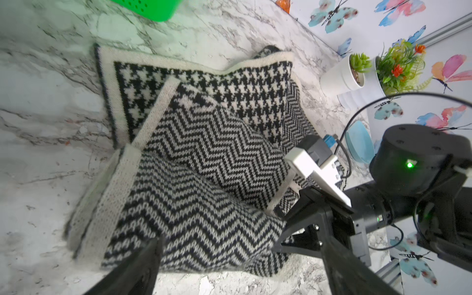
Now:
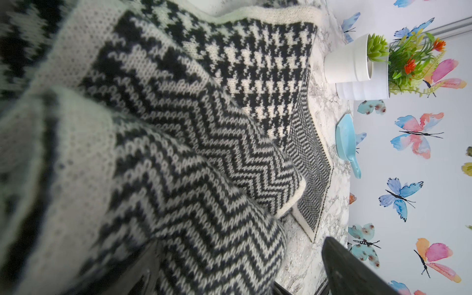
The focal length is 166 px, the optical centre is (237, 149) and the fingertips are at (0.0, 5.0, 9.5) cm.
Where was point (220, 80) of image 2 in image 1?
[226, 103]
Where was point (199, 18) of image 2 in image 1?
[214, 74]
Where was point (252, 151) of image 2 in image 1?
[247, 141]
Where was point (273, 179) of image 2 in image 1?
[266, 160]
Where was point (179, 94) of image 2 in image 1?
[203, 113]
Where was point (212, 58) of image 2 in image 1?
[221, 93]
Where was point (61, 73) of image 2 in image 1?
[158, 110]
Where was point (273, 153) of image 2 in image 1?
[262, 142]
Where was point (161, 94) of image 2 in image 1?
[195, 114]
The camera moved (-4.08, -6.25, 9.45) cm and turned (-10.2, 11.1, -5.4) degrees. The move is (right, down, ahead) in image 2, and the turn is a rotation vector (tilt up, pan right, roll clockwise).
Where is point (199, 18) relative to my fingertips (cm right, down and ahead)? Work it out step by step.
In image 1: (214, 74)
Lens distortion: small
Corrected for the turn = (214, 74) rotated by (10.2, -11.1, 5.4) degrees = (185, 26)
Shift in x = 185 - 199 = -14 px
Pixels from centre = 185 - 237 = -52 px
Depth = (focal length * move right - pixels from centre * move ahead) / shift = (166 * (-4.08) - (-52) * 9.45) / (-14) = (-677.28 - (-491.4)) / (-14) = -185.88 / (-14) = 13.3 cm
Right of the camera ~ -3.1 cm
Down from the camera ~ -9.9 cm
Offset = (right, down, depth) - fingertips = (-3.1, -9.9, 13.3) - (0.0, 5.0, 9.5) = (-3.1, -14.9, 3.8) cm
Between the fingers? no
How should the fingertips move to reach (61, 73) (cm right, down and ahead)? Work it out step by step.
In image 1: (158, 110)
Lens distortion: small
Corrected for the turn = (158, 110) rotated by (10.2, -11.1, 5.4) degrees = (113, 59)
Shift in x = 113 - 61 = 52 px
Pixels from centre = 113 - 237 = -124 px
Depth = (focal length * move right - pixels from centre * move ahead) / shift = (166 * (-4.08) - (-124) * 9.45) / 52 = (-677.28 - (-1171.8)) / 52 = 494.52 / 52 = 9.5 cm
Right of the camera ~ -10.2 cm
Down from the camera ~ -4.1 cm
Offset = (right, down, depth) - fingertips = (-10.2, -4.1, 9.5) - (0.0, 5.0, 9.5) = (-10.2, -9.1, 0.0) cm
Between the fingers? no
